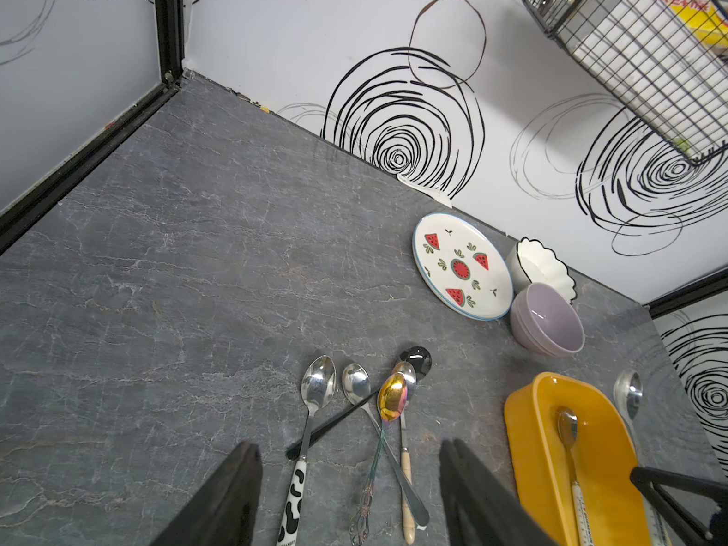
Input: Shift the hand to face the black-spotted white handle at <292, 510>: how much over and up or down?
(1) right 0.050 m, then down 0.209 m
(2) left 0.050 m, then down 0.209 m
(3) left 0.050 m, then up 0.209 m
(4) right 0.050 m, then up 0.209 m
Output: 2
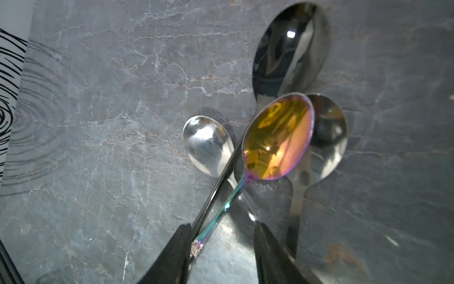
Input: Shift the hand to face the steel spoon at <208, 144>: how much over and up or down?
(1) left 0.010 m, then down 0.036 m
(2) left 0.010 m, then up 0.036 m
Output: 2
